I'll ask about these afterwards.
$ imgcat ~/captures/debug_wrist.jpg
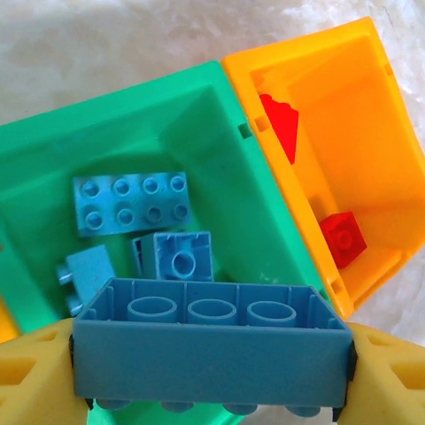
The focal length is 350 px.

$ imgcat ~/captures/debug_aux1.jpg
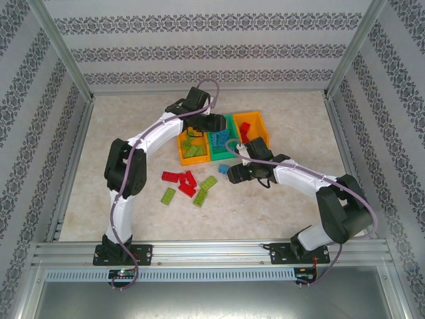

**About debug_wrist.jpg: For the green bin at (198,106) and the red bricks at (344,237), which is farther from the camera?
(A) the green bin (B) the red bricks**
(B) the red bricks

